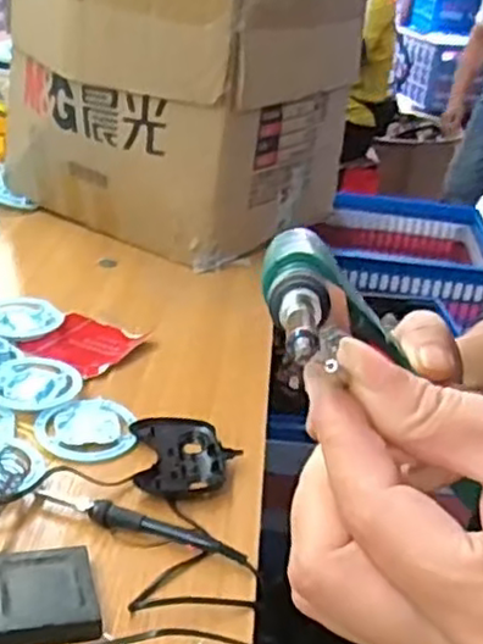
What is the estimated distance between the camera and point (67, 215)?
1.343 metres

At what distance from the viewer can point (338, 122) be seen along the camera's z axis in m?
1.418

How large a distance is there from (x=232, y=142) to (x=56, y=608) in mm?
764

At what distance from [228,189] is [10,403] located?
52.2 centimetres

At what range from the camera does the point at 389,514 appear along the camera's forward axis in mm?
182

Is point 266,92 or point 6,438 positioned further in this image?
point 266,92

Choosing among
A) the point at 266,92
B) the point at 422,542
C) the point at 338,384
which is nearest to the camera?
the point at 422,542

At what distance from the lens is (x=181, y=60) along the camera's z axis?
1.119 m

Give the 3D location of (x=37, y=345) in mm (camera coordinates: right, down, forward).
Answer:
(-256, 30, 977)

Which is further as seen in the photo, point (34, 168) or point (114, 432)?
point (34, 168)

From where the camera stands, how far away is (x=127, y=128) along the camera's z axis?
1.176m

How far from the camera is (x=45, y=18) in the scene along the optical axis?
122.7cm

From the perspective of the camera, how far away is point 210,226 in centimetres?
122.0

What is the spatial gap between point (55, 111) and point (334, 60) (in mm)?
449

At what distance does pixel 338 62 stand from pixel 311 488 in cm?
123.6

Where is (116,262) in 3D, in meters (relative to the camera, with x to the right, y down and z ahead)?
(-0.197, -0.090, 1.237)

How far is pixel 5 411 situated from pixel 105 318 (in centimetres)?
27.1

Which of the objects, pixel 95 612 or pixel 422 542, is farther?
pixel 95 612

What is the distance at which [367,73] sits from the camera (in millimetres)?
2820

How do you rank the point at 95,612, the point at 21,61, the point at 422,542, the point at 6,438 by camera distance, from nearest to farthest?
the point at 422,542 → the point at 95,612 → the point at 6,438 → the point at 21,61

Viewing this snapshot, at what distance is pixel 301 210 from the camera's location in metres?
1.398

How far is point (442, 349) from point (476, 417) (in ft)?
0.470

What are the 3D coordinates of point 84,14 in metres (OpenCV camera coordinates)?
(-0.220, -0.421, 1.130)
